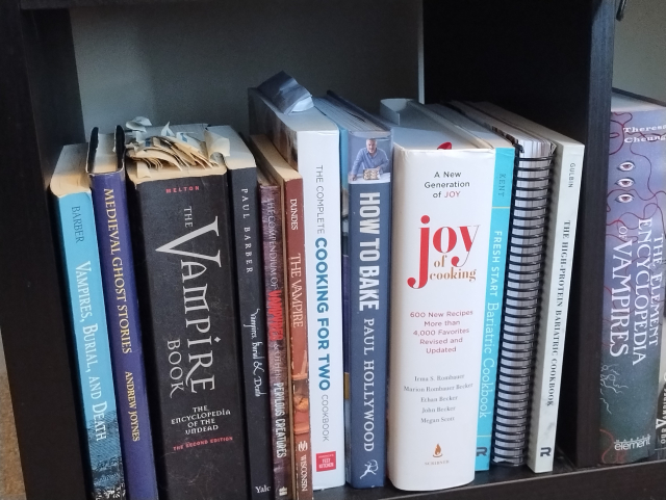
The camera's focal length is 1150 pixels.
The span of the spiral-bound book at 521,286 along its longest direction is 9.0 inches.
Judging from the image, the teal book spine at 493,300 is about 8.7 inches long.
